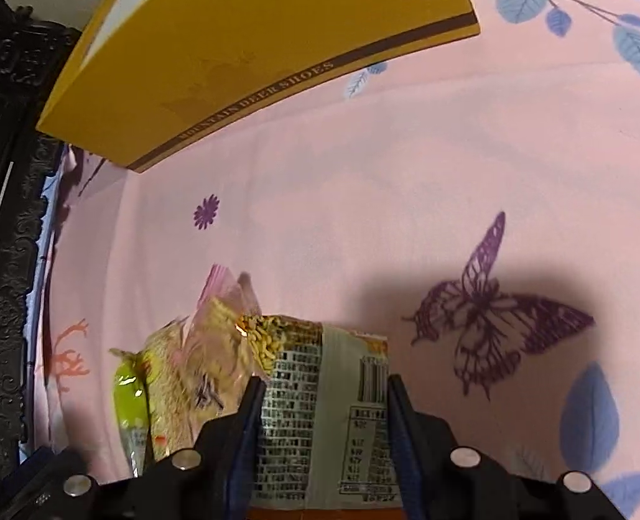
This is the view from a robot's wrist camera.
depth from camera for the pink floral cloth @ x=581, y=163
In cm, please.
13.6

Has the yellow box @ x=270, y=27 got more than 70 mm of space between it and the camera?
Yes.

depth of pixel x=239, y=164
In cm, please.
25.8

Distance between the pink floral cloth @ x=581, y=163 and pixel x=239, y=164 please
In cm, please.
21.0

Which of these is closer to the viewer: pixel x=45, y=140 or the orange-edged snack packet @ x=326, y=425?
orange-edged snack packet @ x=326, y=425

